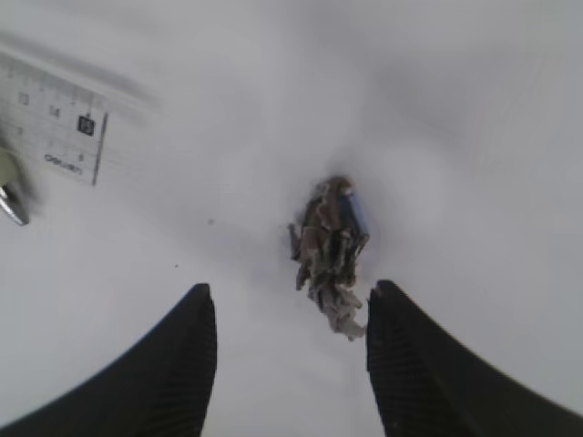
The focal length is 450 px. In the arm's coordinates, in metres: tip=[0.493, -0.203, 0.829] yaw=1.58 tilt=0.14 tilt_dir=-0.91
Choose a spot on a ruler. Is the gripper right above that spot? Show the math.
Ruler: pixel (53, 120)
Where the gripper would land: (297, 235)
Offset right in the image ~ -0.072 m
Offset up in the image ~ 0.037 m
Image right, in the arm's axes = (cos(yaw), sin(yaw)) = (cos(1.58), sin(1.58)) = (-0.009, 1.000)
Image up, in the arm's axes = (-sin(yaw), cos(yaw)) = (-1.000, -0.009)
Move = offset right * image right + offset up * image up = -0.072 * (-0.009, 1.000) + 0.037 * (-1.000, -0.009) = (-0.036, -0.072) m
Target = tip + move = (0.493, -0.203) + (-0.036, -0.072) = (0.457, -0.275) m
Distance to move = sqrt((-0.036)**2 + (-0.072)**2) = 0.080 m
Lined up (within 0.02 m)? 0.080 >= 0.02, so no
